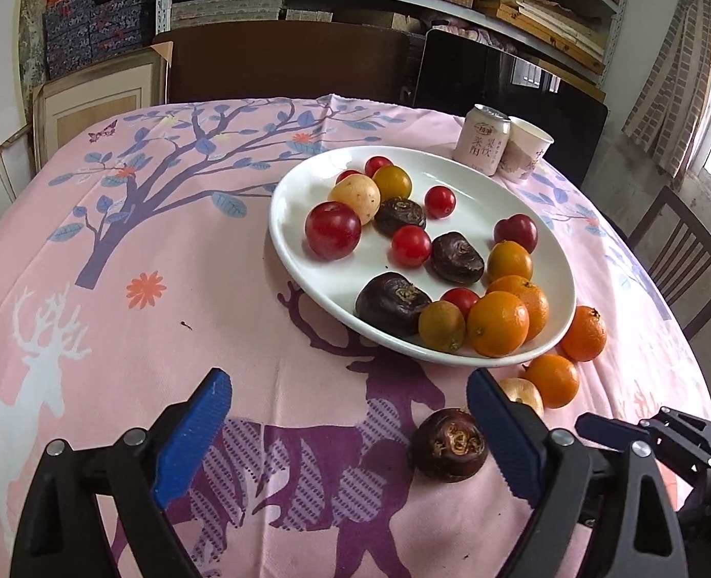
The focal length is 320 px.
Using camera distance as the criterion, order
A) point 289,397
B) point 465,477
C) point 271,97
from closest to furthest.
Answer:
1. point 465,477
2. point 289,397
3. point 271,97

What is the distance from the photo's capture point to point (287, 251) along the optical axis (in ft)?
0.598

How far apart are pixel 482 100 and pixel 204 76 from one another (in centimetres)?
98.8

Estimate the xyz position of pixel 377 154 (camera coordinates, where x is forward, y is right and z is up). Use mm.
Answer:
(308, 23, 140)

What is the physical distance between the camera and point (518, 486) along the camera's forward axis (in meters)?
0.066

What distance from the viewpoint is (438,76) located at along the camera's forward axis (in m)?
0.871

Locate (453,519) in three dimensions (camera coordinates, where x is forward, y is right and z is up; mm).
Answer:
(128, 52, -121)

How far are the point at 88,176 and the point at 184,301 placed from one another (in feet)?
0.879

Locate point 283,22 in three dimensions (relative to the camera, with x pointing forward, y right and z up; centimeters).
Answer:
(73.8, -23.0, 87.2)

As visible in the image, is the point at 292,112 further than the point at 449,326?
Yes

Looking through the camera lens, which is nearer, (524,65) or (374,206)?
(374,206)

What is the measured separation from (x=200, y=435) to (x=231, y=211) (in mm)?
212

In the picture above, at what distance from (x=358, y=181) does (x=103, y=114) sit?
3.728 ft

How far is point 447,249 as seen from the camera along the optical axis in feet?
0.722

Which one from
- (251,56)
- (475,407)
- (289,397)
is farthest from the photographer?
(251,56)

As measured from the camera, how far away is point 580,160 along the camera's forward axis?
111.4cm

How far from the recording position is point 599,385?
7.63 inches

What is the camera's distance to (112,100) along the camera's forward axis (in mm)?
695

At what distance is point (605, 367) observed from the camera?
0.670 ft

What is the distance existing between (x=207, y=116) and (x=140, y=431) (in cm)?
46.6

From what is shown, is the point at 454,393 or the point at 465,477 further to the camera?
the point at 454,393

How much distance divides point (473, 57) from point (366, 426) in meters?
1.159

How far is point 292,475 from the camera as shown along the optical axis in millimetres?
135
